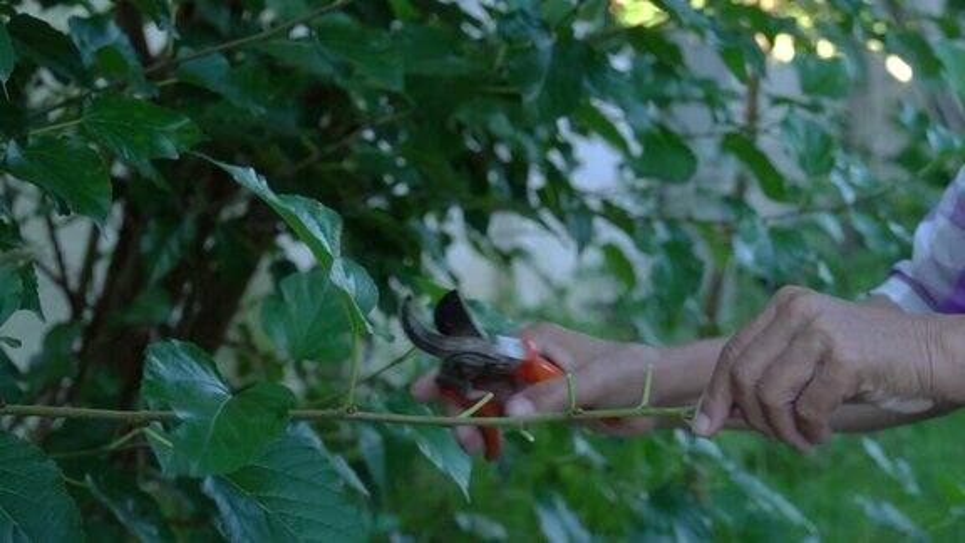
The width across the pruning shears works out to 0.05m.
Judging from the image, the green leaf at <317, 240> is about 0.13m long.
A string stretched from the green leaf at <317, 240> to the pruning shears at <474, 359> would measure 0.32m.
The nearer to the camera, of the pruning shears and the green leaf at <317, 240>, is the green leaf.
